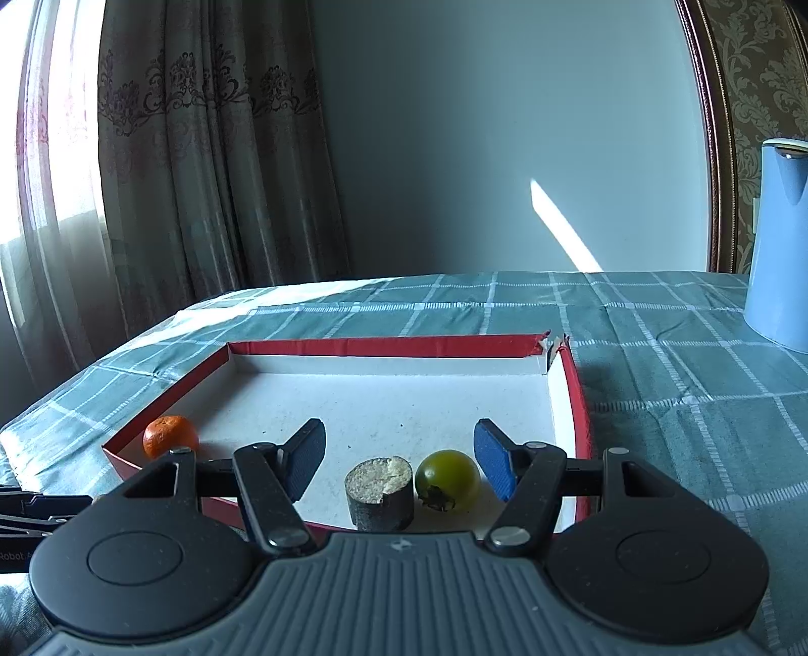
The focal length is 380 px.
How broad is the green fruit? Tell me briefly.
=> Just about 0.033 m.
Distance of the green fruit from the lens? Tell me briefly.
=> That's 0.174 m.
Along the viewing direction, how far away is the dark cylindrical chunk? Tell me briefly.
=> Its depth is about 0.175 m.
